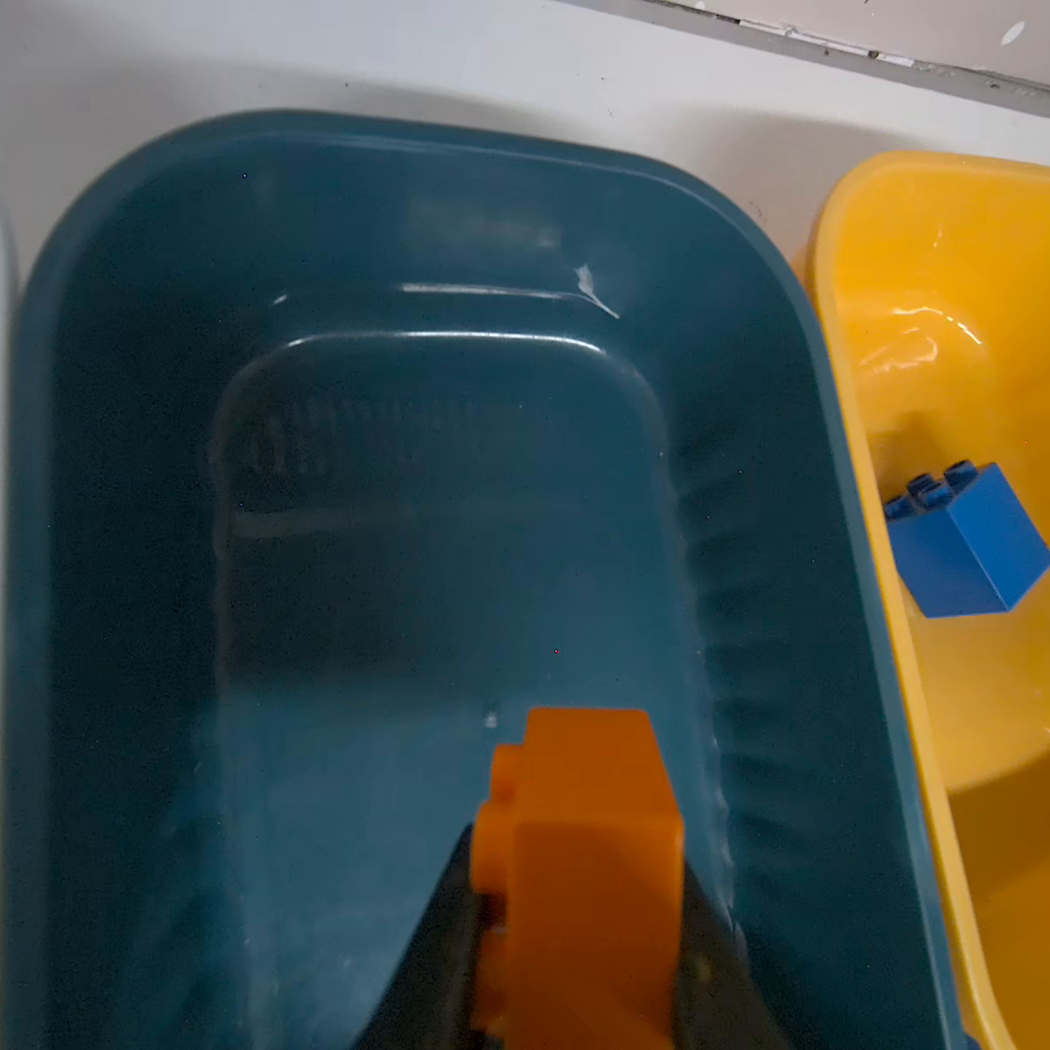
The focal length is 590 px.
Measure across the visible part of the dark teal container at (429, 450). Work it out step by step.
True span ≈ 16.5 cm
Edges: (10, 581), (874, 581)
Span in pixels = 874 - 10 = 864 px
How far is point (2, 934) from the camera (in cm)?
8.1
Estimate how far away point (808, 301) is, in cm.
14.8
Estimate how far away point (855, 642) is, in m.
0.14
